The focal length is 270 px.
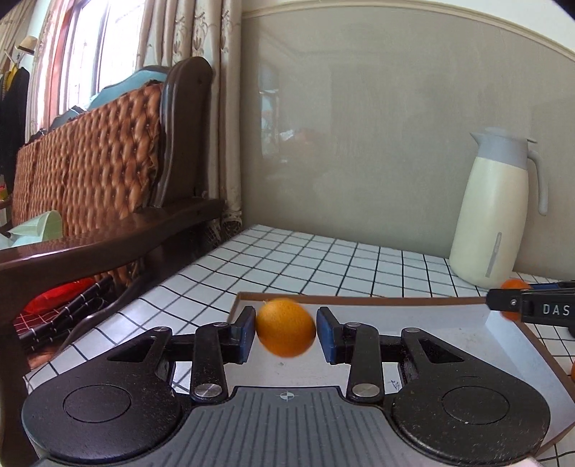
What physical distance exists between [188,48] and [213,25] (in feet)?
0.284

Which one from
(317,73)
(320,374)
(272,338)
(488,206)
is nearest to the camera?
(272,338)

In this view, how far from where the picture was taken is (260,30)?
49.6 centimetres

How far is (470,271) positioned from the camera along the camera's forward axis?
38.6 centimetres

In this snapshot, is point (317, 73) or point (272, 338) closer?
point (272, 338)

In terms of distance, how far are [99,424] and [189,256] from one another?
54.1 centimetres

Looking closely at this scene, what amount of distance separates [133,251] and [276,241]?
10.92 inches

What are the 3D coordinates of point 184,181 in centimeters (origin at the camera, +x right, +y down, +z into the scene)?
(-22.1, -14.3, 53.8)

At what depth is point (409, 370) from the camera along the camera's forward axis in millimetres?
74

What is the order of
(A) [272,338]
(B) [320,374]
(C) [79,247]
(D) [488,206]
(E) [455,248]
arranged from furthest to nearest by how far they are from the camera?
(E) [455,248] > (D) [488,206] > (C) [79,247] > (B) [320,374] > (A) [272,338]

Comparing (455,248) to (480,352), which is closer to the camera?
(480,352)

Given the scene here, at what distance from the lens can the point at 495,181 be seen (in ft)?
1.074

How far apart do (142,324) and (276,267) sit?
0.762 feet

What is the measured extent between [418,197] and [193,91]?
53.2cm

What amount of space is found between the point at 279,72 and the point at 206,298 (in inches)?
20.20

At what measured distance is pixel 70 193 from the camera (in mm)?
616

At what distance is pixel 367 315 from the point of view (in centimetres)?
27.9

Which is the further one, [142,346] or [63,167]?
[63,167]

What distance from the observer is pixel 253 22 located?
0.491 m

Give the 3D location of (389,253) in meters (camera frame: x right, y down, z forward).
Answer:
(0.203, 0.010, 0.511)

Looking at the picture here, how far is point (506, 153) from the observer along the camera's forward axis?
30.4cm

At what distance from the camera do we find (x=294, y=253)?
1.611 feet

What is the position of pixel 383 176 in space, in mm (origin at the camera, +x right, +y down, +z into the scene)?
(201, -150, 523)
